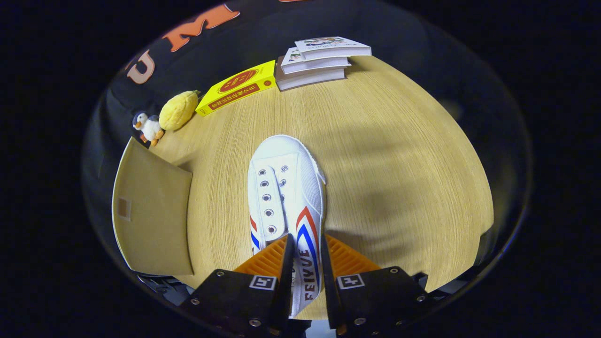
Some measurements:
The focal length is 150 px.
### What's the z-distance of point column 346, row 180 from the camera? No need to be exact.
About 187 millimetres from the camera.

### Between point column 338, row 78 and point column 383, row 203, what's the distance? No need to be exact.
That's roughly 321 millimetres.

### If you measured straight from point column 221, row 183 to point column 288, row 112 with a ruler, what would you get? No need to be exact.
approx 190 millimetres

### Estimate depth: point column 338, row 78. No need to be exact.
It's 286 millimetres away.

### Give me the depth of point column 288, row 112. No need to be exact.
Approximately 268 millimetres.

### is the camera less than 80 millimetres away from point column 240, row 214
No.

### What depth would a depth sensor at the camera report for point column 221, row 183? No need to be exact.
Approximately 232 millimetres.

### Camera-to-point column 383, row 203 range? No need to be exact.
Maybe 163 millimetres.

